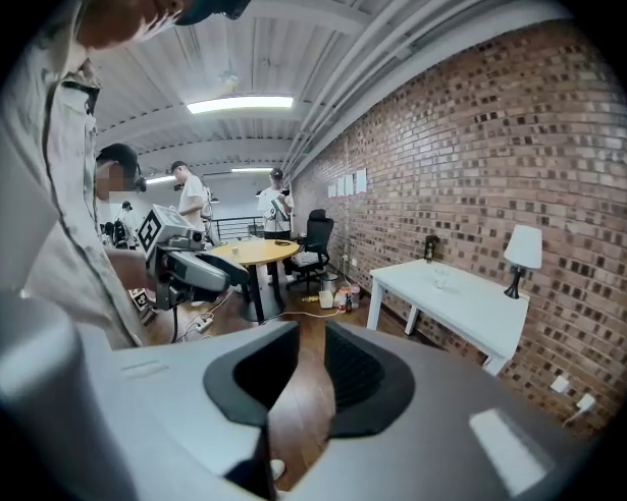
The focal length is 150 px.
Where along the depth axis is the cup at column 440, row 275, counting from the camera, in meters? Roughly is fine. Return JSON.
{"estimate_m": 0.6}
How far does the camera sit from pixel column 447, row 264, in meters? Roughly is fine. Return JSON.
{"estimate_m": 0.9}
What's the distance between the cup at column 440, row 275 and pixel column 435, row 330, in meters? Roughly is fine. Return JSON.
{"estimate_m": 0.8}
